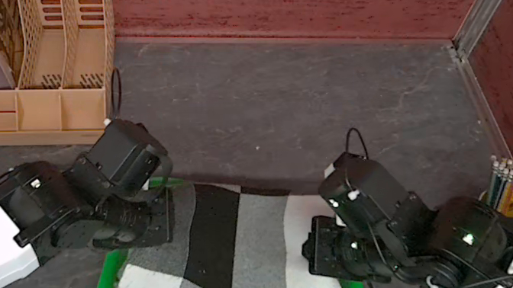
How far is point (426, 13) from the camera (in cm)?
121.7
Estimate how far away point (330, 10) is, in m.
1.202
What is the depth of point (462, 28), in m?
1.238
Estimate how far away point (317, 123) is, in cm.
110.5
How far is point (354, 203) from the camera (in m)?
0.541
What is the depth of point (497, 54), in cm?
115.9
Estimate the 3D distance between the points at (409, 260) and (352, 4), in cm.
79.3
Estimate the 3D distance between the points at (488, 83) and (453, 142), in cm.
22.3
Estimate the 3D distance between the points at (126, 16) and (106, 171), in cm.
72.8
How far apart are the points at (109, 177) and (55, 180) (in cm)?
5.3
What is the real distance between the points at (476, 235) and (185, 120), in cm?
66.8
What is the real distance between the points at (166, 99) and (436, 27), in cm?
63.2
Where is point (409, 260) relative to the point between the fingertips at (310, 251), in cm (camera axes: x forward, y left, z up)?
-22.6, -3.6, 5.6
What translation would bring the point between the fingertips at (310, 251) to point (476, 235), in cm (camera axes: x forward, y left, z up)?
-25.2, -8.3, 8.7
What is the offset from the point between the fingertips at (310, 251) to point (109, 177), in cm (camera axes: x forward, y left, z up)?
-19.9, 24.1, 12.9
